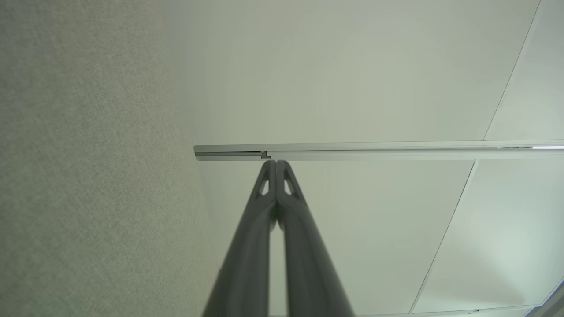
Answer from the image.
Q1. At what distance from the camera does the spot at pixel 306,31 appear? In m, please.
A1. 0.599

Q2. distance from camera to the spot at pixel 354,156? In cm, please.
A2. 77.7

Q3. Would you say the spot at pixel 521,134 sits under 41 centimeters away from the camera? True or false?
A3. false

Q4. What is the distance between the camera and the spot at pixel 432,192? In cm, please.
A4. 85.1

